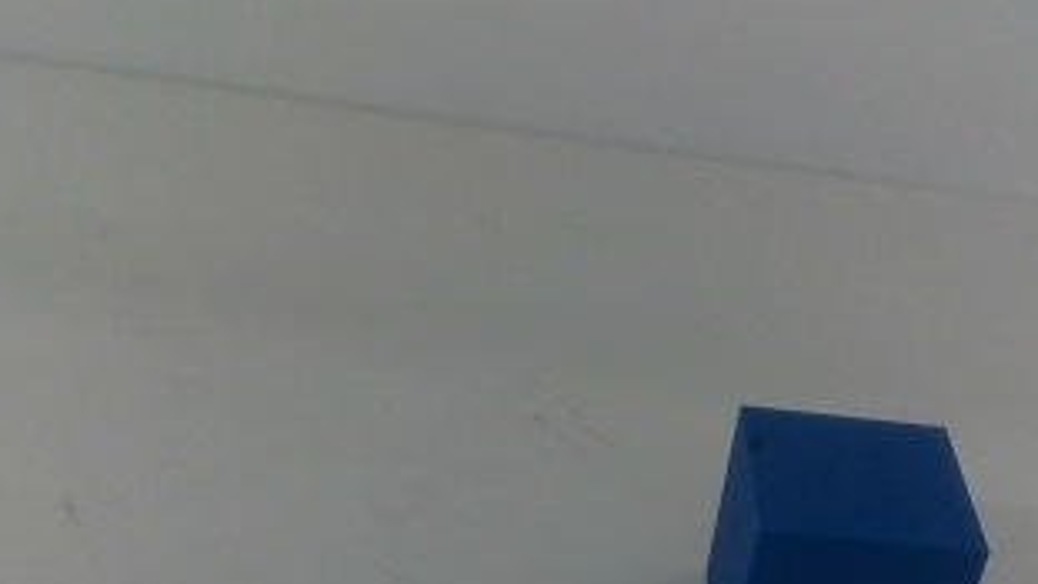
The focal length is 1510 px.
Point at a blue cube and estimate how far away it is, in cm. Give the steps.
Location: (846, 565)
Endpoints: (712, 552), (978, 580)
Size in the image = √((978 - 712)² + (580 - 552)²) = 267 px
Actual size ≈ 6.2 cm
Depth = focal length × actual size / size in the image = 1510 × 6.2 / 267 = 35.1 cm
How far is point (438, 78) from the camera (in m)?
0.611
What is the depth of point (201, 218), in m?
0.520
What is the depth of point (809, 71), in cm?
60.4
